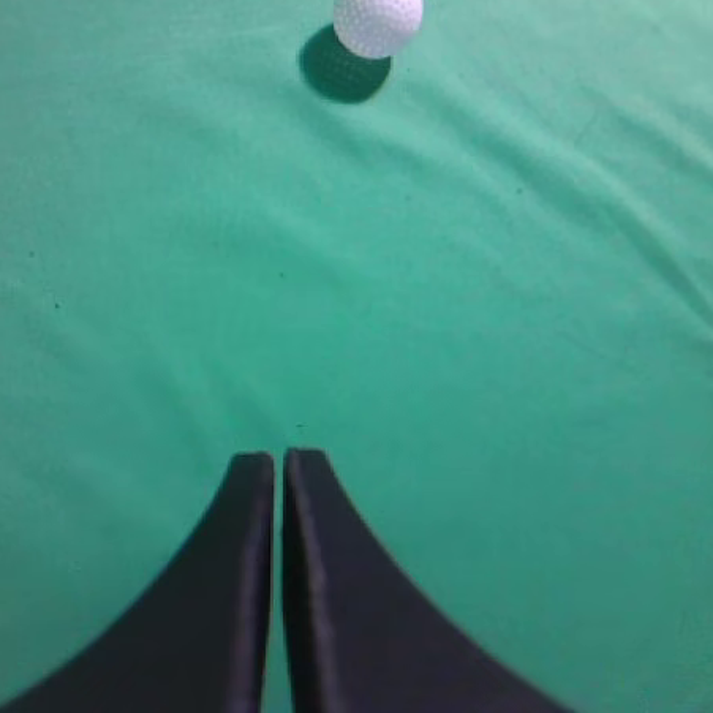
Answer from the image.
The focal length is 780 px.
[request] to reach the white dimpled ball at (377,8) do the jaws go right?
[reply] yes
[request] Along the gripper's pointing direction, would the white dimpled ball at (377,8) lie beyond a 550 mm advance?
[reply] no
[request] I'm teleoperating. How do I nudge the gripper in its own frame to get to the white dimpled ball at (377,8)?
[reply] 41 mm right / 72 mm up / 255 mm forward
